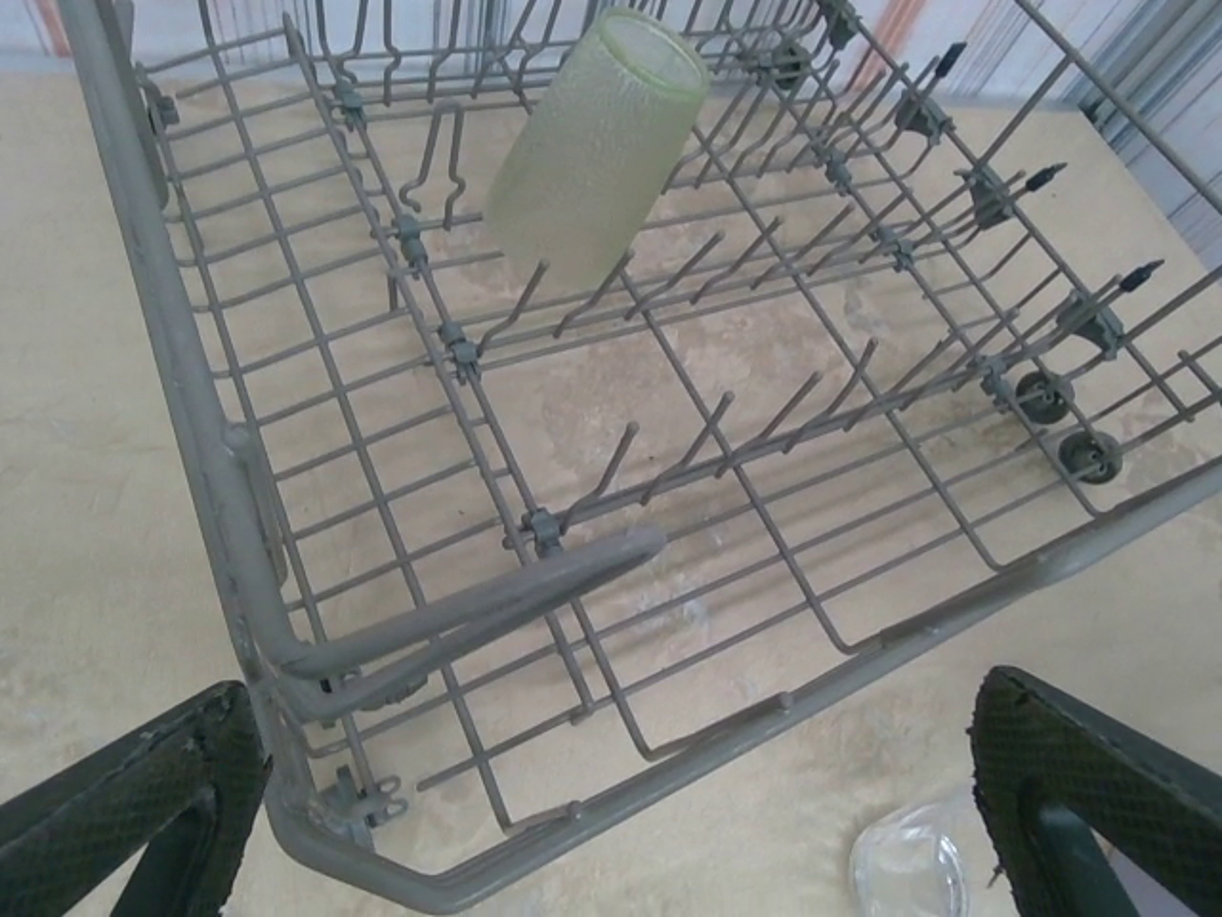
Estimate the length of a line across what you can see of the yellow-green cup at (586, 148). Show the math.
Real span: about 7.0 cm
Edge pixels: (531, 115), (659, 192)
Span in pixels = sqrt((659 - 531)^2 + (192 - 115)^2) = 149 px
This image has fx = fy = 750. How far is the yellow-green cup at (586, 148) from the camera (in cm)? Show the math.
Distance from the camera = focal length * real span / span in pixels = 750 * 7.0 / 149 = 35.2 cm
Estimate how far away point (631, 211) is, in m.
0.364
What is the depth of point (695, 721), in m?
0.347
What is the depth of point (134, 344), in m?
0.373
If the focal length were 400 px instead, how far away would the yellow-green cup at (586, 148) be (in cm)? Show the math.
Distance from the camera = focal length * real span / span in pixels = 400 * 7.0 / 149 = 18.8 cm
